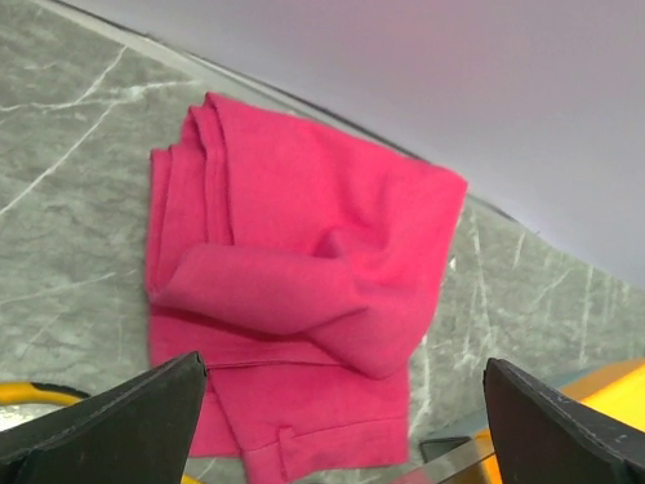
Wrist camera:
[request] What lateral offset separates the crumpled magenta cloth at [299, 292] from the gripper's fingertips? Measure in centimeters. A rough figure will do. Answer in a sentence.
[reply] The left/right gap between the gripper fingers and the crumpled magenta cloth at [299, 292] measures 4 cm to the left.
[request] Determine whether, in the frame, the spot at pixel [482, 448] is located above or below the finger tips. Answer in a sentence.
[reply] The spot at pixel [482, 448] appears below the finger tips in the frame.
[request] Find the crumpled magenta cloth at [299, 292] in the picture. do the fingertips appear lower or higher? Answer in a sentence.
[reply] In the picture, the fingertips appear lower than the crumpled magenta cloth at [299, 292].
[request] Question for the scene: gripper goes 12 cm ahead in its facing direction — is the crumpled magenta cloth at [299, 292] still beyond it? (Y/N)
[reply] Y
